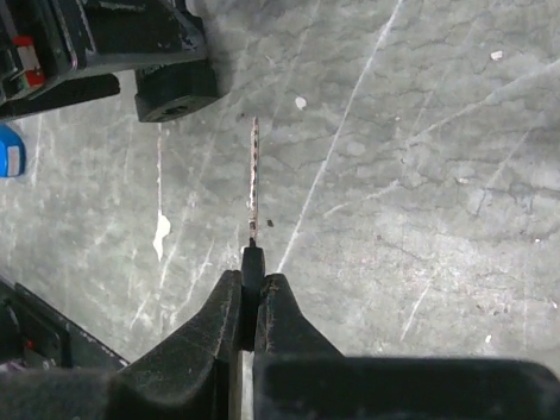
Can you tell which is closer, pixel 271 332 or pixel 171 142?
pixel 271 332

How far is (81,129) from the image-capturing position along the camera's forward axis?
1.350 feet

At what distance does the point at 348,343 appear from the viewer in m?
0.27

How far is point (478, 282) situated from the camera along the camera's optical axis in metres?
0.22

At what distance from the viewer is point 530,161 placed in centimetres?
19.6

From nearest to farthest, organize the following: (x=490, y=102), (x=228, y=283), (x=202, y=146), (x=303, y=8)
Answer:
1. (x=228, y=283)
2. (x=490, y=102)
3. (x=303, y=8)
4. (x=202, y=146)

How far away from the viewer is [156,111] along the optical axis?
298mm

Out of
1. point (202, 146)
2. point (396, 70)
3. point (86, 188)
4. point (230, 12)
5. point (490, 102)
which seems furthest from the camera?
point (86, 188)

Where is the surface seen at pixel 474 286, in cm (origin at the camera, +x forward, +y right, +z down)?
(21.9, 8.3, 3.2)

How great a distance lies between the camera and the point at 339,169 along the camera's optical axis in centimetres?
25.5

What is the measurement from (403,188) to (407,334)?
0.07 meters

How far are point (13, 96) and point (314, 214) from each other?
0.491 feet

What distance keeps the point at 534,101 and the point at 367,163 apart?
7.6 centimetres

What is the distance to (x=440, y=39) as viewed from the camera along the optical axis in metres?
0.21

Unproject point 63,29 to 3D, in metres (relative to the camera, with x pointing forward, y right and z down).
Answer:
(0.195, -0.082, -0.068)

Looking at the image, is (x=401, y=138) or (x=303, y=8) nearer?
(x=401, y=138)

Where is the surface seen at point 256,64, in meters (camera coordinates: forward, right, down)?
(0.279, -0.013, -0.078)

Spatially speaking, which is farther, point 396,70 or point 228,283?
point 396,70

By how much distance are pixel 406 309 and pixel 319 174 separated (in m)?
0.08

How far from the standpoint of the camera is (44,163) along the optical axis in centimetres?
46.4

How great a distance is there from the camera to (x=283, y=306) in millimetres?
111

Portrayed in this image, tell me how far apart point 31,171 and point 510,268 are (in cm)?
43.3

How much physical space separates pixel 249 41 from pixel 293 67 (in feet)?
0.11
